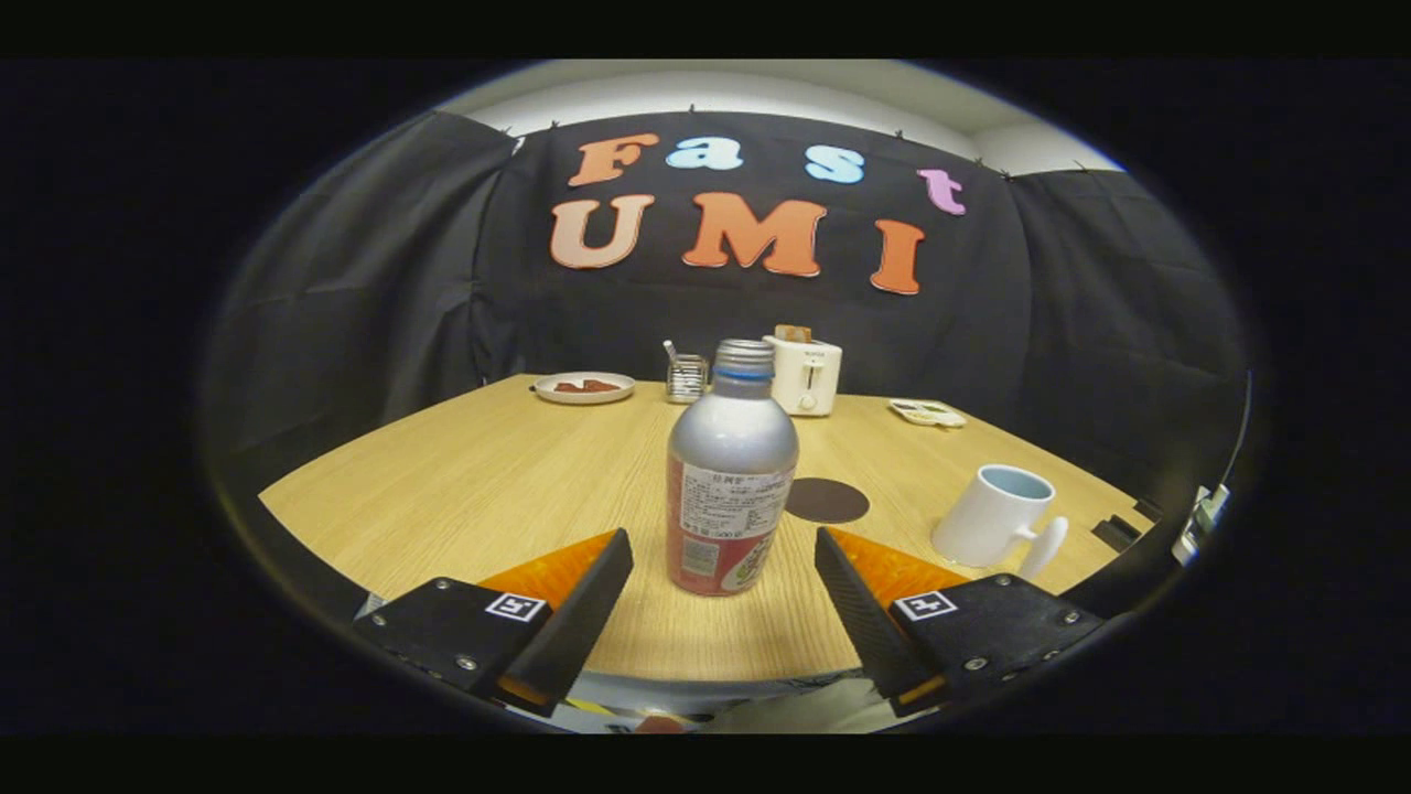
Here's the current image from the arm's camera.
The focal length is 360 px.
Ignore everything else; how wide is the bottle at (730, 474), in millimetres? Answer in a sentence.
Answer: To grasp the bottle at (730, 474), the gripper must open about 58 millimetres.
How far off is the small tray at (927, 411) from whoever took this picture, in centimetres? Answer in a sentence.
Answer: The range from the camera to the small tray at (927, 411) is 64.8 centimetres.
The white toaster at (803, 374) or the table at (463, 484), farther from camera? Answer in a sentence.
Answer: Between the white toaster at (803, 374) and the table at (463, 484), the one lying at greater depth is the white toaster.
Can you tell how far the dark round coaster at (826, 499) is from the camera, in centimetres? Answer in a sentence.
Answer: Looking through the camera, the dark round coaster at (826, 499) is about 31.9 centimetres away.
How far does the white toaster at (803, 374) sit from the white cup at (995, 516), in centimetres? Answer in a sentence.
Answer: The distance of the white cup at (995, 516) from the white toaster at (803, 374) is about 42.0 centimetres.
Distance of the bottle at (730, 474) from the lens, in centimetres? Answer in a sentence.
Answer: The camera is separated from the bottle at (730, 474) by 15.0 centimetres.
